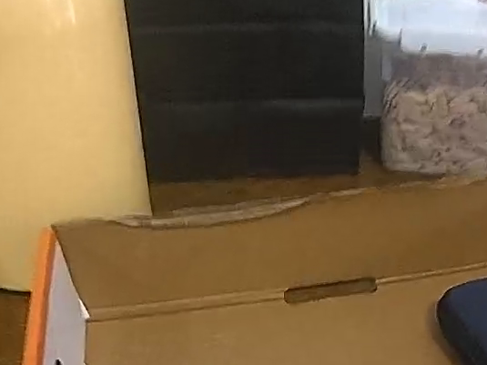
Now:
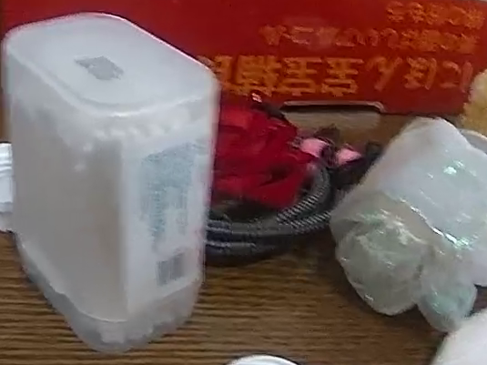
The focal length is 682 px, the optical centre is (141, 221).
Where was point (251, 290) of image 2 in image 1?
out of view
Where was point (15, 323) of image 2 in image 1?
out of view
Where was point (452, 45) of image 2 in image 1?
out of view
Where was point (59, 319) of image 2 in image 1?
out of view
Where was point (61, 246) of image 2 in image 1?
out of view
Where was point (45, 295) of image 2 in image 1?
out of view
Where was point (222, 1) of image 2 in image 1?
out of view
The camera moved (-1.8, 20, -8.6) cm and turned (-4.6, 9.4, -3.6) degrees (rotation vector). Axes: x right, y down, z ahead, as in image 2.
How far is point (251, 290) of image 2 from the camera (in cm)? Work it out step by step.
In image 1: out of view, so can't triangulate
Depth ~ 22.6 cm
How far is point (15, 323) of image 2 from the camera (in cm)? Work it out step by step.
In image 1: out of view, so can't triangulate
Depth ~ 21.3 cm
